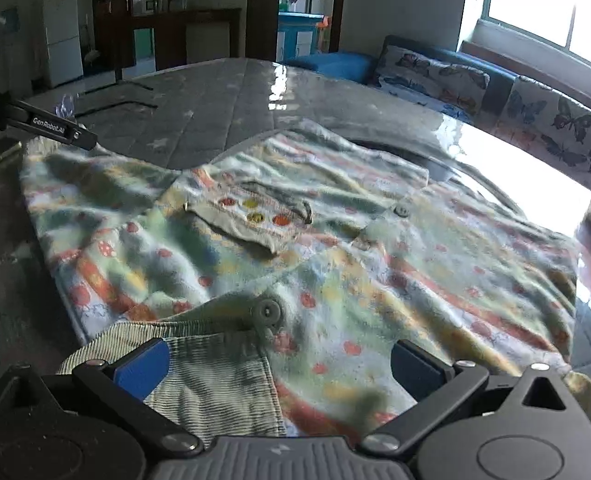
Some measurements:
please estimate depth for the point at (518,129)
~138.0 cm
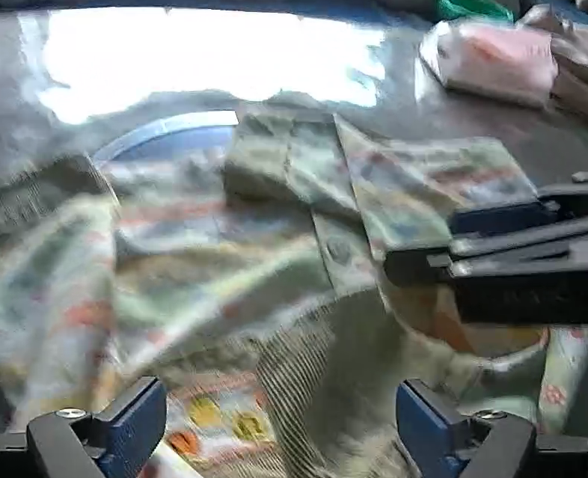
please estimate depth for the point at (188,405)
~20.9 cm
